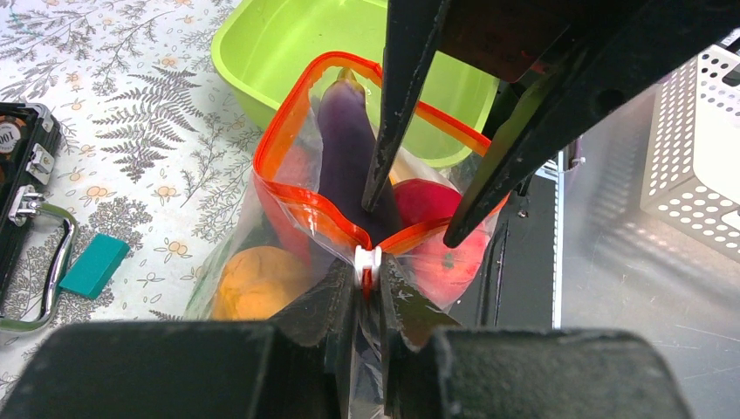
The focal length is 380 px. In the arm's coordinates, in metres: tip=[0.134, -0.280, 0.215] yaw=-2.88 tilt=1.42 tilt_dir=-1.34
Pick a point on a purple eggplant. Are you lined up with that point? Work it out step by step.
Purple eggplant: pixel (345, 144)
Spot straight below the gripper: (324, 354)
Error right in the picture ≈ -0.011 m (measured in the arm's xy plane; from this camera angle, the point appears right of the landing spot)
Error up in the picture ≈ 0.061 m
Picture right, in the arm's axes = (cos(yaw), sin(yaw)) = (cos(-2.88), sin(-2.88)) = (-0.966, -0.259)
Picture up, in the arm's axes = (-sin(yaw), cos(yaw)) = (0.259, -0.966)
Move = error right · picture right + error up · picture up = -0.011 · (-0.966, -0.259) + 0.061 · (0.259, -0.966) = (0.026, -0.056) m
Target = tip + move = (0.134, -0.280) + (0.026, -0.056) = (0.160, -0.336) m
Distance to move = √(0.026² + (-0.056)²) = 0.062 m
Lined up (within 0.02 m)? 0.062 ≥ 0.02, so no
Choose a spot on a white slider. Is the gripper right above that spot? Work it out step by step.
White slider: pixel (367, 259)
Spot straight below the gripper: (324, 354)
Error right in the picture ≈ -0.003 m
Error up in the picture ≈ -0.007 m (measured in the arm's xy plane; from this camera angle, the point appears above the landing spot)
Picture right, in the arm's axes = (cos(yaw), sin(yaw)) = (cos(-2.88), sin(-2.88)) = (-0.966, -0.259)
Picture up, in the arm's axes = (-sin(yaw), cos(yaw)) = (0.259, -0.966)
Move = error right · picture right + error up · picture up = -0.003 · (-0.966, -0.259) + (-0.007) · (0.259, -0.966) = (0.001, 0.008) m
Target = tip + move = (0.134, -0.280) + (0.001, 0.008) = (0.135, -0.272) m
Distance to move = √(0.001² + 0.008²) = 0.008 m
Lined up (within 0.02 m)? 0.008 < 0.02, so yes
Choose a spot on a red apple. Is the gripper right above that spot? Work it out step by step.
Red apple: pixel (428, 202)
Spot straight below the gripper: (324, 354)
Error right in the picture ≈ 0.040 m
Error up in the picture ≈ 0.052 m
Picture right, in the arm's axes = (cos(yaw), sin(yaw)) = (cos(-2.88), sin(-2.88)) = (-0.966, -0.259)
Picture up, in the arm's axes = (-sin(yaw), cos(yaw)) = (0.259, -0.966)
Move = error right · picture right + error up · picture up = 0.040 · (-0.966, -0.259) + 0.052 · (0.259, -0.966) = (-0.025, -0.061) m
Target = tip + move = (0.134, -0.280) + (-0.025, -0.061) = (0.109, -0.341) m
Distance to move = √((-0.025)² + (-0.061)²) = 0.066 m
Lined up (within 0.02 m)? 0.066 ≥ 0.02, so no
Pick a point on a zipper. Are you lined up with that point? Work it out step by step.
Zipper: pixel (296, 202)
Spot straight below the gripper: (324, 354)
Error right in the picture ≈ -0.029 m
Error up in the picture ≈ 0.008 m
Picture right, in the arm's axes = (cos(yaw), sin(yaw)) = (cos(-2.88), sin(-2.88)) = (-0.966, -0.259)
Picture up, in the arm's axes = (-sin(yaw), cos(yaw)) = (0.259, -0.966)
Move = error right · picture right + error up · picture up = -0.029 · (-0.966, -0.259) + 0.008 · (0.259, -0.966) = (0.030, 0.000) m
Target = tip + move = (0.134, -0.280) + (0.030, 0.000) = (0.164, -0.280) m
Distance to move = √(0.030² + 0.000²) = 0.030 m
Lined up (within 0.02 m)? 0.030 ≥ 0.02, so no
